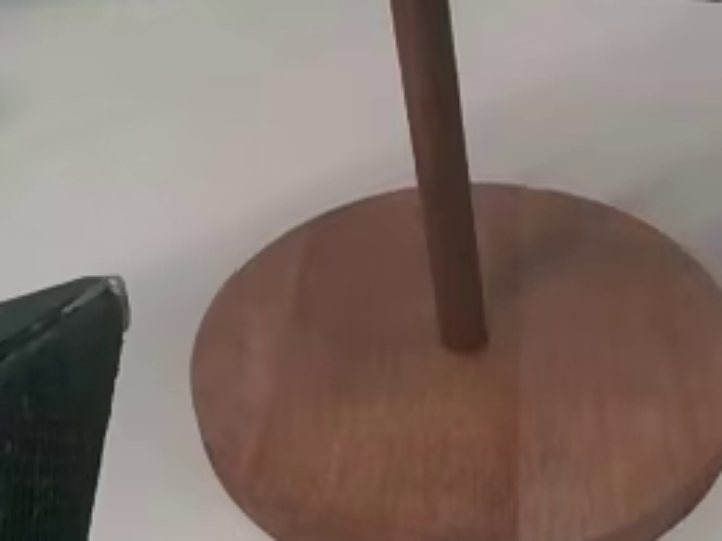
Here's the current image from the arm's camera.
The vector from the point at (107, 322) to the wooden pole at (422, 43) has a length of 12.8 centimeters.
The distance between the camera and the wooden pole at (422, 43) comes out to 21.3 centimeters.
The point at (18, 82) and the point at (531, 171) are 20.7 centimeters apart.
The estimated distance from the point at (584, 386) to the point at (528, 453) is 2.6 centimeters.
